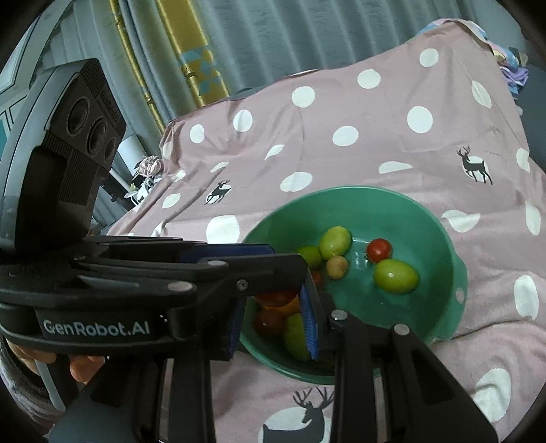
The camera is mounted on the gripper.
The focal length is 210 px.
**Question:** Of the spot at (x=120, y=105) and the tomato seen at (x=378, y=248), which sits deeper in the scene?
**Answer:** That's the spot at (x=120, y=105).

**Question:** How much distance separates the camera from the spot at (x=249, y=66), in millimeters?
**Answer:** Somewhere near 807mm.

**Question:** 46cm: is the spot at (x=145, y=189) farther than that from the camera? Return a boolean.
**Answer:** true

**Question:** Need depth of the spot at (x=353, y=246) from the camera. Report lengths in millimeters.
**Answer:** The camera is 251mm from the spot at (x=353, y=246).

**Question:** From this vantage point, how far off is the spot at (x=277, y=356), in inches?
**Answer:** Roughly 5.6in.

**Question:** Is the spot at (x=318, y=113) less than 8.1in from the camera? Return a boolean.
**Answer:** false

